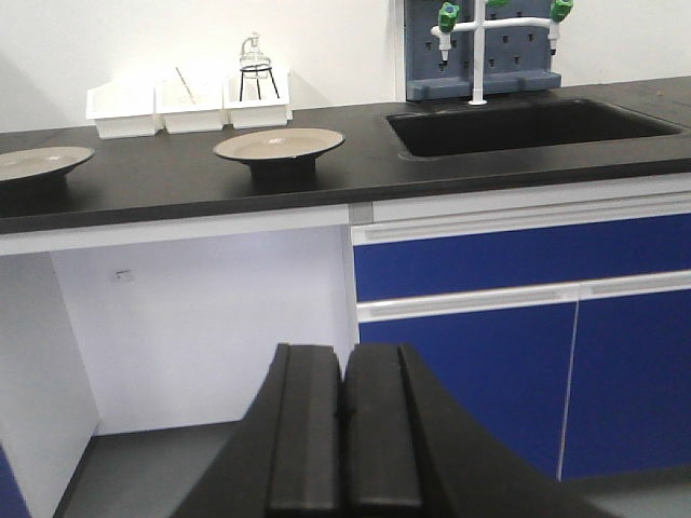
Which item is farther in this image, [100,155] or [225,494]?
[100,155]

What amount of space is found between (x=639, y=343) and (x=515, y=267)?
0.968 ft

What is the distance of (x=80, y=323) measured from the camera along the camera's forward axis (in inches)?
51.14

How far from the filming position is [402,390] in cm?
10.0

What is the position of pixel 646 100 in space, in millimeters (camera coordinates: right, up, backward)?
(703, 334, -1263)

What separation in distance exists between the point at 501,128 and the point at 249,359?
2.813 ft

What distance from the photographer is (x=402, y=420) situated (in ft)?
0.300

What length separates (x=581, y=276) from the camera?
0.930 metres

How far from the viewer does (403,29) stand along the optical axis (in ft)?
4.706

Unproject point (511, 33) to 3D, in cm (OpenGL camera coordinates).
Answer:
(44.1, 55.7, -143.3)

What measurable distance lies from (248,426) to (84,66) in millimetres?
1579

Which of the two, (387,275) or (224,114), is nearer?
(387,275)

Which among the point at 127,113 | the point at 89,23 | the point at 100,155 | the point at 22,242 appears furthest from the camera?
the point at 89,23

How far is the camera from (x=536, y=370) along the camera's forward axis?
99.6 centimetres

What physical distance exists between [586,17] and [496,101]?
1.281ft

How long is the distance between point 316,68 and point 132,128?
0.507 metres

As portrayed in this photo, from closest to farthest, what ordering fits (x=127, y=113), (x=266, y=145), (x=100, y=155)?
(x=266, y=145) < (x=100, y=155) < (x=127, y=113)

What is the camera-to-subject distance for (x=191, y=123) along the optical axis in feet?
4.240

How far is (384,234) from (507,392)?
1.322 ft

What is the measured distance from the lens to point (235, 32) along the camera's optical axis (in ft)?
4.655

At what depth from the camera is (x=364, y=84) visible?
1487 millimetres

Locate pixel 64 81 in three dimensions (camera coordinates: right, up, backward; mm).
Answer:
(-743, 432, -1439)

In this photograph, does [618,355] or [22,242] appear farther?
[618,355]
